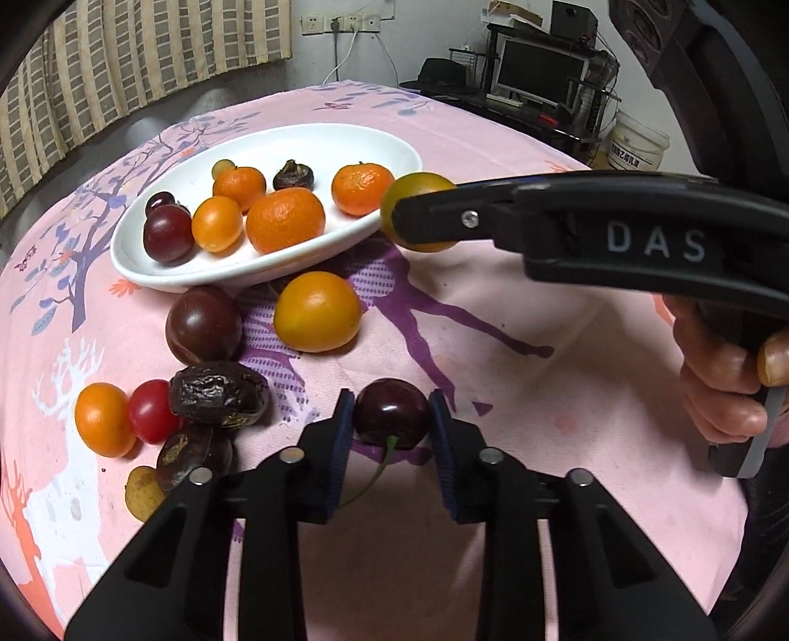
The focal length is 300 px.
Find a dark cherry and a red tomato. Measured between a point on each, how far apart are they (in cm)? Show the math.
Dark cherry: at (390, 408), depth ≈ 10.5 cm
Red tomato: at (152, 419), depth ≈ 9.4 cm
Gap across the image ≈ 10.1 cm
Depth gap = 10.5 − 9.4 = 1.1 cm
Total distance = √(gap across the image² + depth gap²) = √(10.1² + 1.1²) = 10.2 cm
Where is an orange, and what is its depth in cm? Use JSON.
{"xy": [291, 217], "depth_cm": 14.5}
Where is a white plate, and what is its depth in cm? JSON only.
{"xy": [327, 148], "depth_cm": 27.0}
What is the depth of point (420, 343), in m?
0.147
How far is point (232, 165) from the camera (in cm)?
23.5
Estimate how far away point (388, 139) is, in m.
0.243
